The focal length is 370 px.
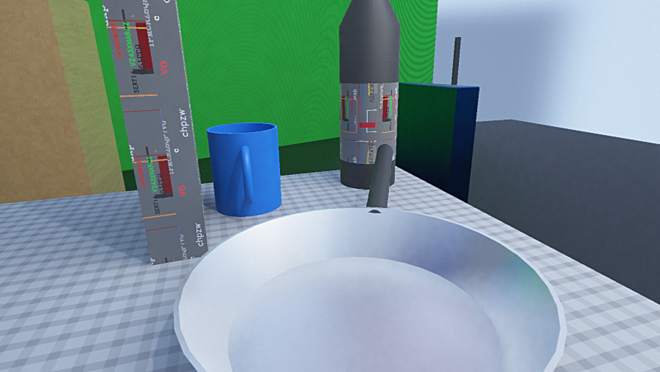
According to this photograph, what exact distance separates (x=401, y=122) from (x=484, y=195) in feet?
2.592

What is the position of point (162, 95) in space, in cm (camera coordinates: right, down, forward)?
(-14.3, -7.7, 31.3)

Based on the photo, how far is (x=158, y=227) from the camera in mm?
343

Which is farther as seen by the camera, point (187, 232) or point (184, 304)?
point (187, 232)

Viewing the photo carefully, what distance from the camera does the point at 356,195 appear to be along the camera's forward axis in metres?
0.531

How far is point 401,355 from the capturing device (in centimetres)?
23.2

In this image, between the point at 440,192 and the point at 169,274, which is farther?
the point at 440,192

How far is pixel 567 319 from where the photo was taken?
10.55 inches

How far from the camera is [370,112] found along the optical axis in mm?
521

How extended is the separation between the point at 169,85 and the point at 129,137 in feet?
0.183

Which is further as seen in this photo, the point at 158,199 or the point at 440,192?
the point at 440,192

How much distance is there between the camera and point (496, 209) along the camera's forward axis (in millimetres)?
2300

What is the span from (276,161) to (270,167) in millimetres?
15

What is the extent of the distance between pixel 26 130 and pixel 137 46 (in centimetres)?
211.8

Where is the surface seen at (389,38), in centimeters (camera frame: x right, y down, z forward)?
(8.0, -20.0, 49.7)

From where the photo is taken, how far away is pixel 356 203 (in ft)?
1.647

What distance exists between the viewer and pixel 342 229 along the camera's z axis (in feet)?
1.174
